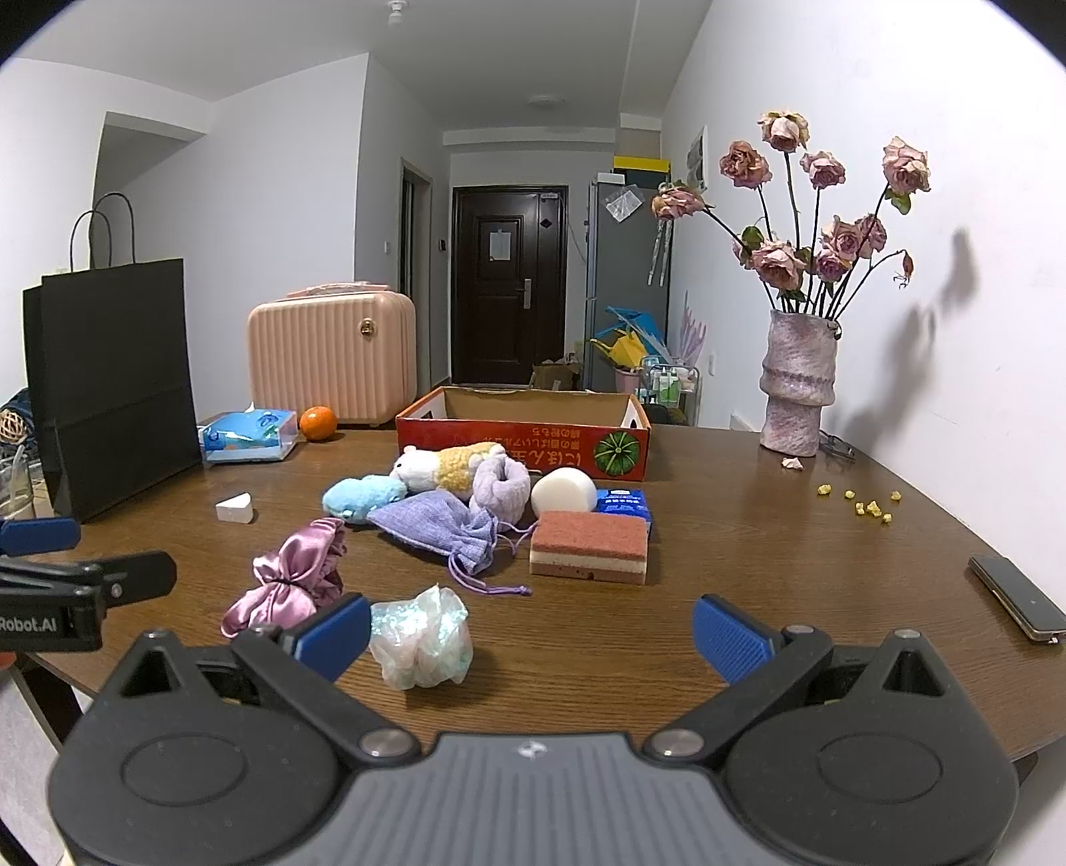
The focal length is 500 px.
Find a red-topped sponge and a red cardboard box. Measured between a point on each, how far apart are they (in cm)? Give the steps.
Red-topped sponge: at (590, 545), depth ~ 40.8 cm
Red cardboard box: at (597, 434), depth ~ 61.5 cm
Gap in the image plane ~ 11.6 cm
Depth gap = 61.5 - 40.8 = 20.7 cm
Straight-line distance = sqrt(gap in the image plane**2 + depth gap**2) = sqrt(11.6**2 + 20.7**2) = 23.7 cm
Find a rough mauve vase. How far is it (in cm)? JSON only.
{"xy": [801, 344], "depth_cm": 69.6}
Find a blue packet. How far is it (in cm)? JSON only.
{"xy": [260, 434], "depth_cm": 65.8}
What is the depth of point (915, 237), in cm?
58.5
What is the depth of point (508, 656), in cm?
32.5
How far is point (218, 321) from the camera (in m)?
2.903
